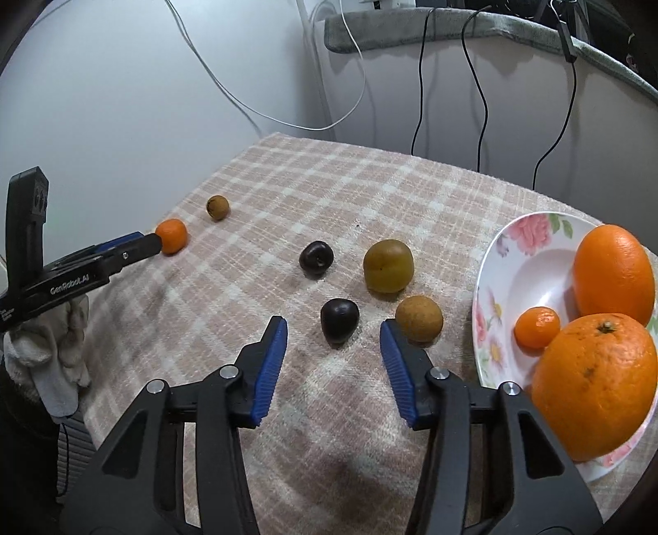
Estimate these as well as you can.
How much further from the lens than the surface at (x=494, y=185) is the surface at (x=150, y=175)?

5.7 centimeters

Tell me the distance from the viewpoint to the surface at (x=228, y=424).

4.9 centimeters

Identify whichever of the surface at (x=188, y=168) and the surface at (x=119, y=248) lies farther from the camera.

The surface at (x=188, y=168)

Could you tell me how far apart the surface at (x=547, y=257) and the surface at (x=292, y=104) really are?

47.2 centimeters

Tell me how far it is between the surface at (x=494, y=185) and the surface at (x=150, y=175).

41.8 centimeters

Who is nearer to the camera, the surface at (x=292, y=104) or the surface at (x=547, y=257)?

The surface at (x=547, y=257)

